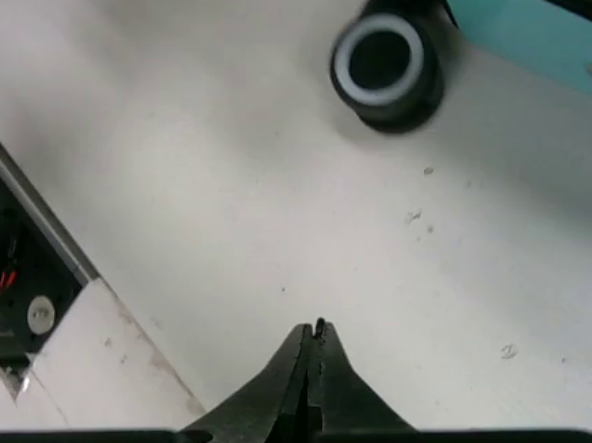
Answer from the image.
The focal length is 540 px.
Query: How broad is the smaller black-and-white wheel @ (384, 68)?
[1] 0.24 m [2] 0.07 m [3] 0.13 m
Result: 2
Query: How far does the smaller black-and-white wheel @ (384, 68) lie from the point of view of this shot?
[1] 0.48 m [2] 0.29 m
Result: 2
